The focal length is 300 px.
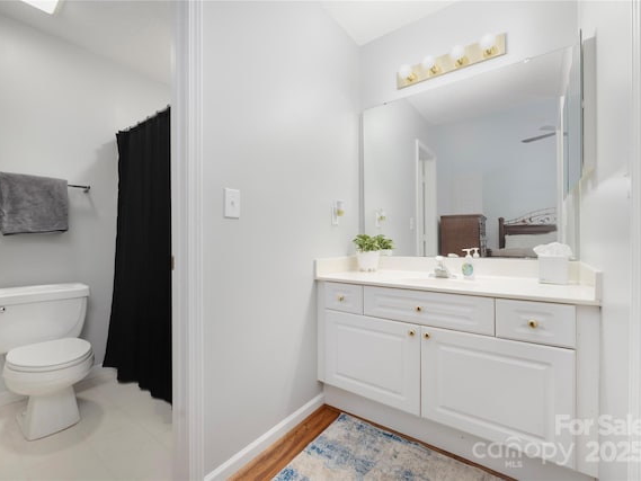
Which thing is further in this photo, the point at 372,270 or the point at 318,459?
the point at 372,270

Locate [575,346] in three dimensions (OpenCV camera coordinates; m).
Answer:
(0.88, 0.37, 1.08)

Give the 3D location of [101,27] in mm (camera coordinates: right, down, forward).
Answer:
(-1395, -1356, 1878)

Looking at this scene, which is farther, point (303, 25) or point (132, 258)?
point (132, 258)

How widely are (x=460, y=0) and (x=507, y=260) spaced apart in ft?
4.98

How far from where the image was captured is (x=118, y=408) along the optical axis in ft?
5.72

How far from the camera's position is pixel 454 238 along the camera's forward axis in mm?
1826

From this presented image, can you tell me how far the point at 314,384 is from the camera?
172 cm

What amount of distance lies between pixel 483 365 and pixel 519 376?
0.12 meters

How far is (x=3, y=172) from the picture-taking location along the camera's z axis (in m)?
1.73

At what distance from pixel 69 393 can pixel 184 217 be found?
134 cm

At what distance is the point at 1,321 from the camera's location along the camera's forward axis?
1.62 metres

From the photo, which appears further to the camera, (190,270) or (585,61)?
(585,61)

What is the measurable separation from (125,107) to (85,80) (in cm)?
28

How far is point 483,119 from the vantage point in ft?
5.72

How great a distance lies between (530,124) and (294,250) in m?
1.39

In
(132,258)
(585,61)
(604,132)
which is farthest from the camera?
(132,258)

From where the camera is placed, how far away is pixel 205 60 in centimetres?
116

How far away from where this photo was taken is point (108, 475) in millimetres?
1255

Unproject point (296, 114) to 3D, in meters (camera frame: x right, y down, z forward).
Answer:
(-0.13, -0.68, 1.61)

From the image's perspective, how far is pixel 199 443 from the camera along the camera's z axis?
1117 mm

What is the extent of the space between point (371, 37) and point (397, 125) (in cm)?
65

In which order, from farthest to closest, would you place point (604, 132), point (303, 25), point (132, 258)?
point (132, 258) > point (303, 25) > point (604, 132)
